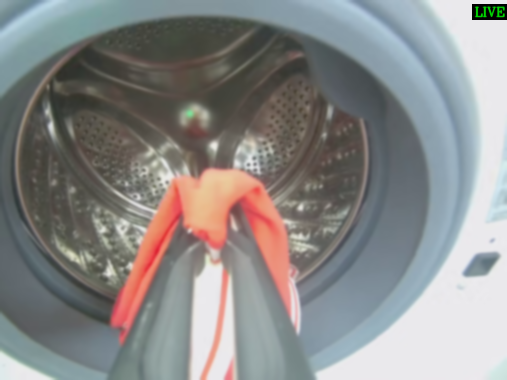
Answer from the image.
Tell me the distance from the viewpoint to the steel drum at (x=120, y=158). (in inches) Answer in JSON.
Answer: {"answer_in": 20.0}
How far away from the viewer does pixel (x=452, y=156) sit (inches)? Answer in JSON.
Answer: {"answer_in": 6.0}
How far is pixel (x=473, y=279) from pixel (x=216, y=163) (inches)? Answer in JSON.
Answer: {"answer_in": 16.8}
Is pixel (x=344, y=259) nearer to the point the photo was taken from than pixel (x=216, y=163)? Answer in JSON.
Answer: {"answer": true}
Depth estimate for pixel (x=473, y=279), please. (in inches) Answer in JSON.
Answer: {"answer_in": 8.8}
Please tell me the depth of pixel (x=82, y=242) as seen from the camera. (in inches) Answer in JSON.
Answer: {"answer_in": 16.1}
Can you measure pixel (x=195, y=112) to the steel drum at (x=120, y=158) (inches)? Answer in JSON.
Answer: {"answer_in": 7.3}
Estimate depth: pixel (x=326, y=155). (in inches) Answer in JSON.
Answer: {"answer_in": 20.7}
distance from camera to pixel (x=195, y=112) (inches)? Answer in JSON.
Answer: {"answer_in": 18.9}
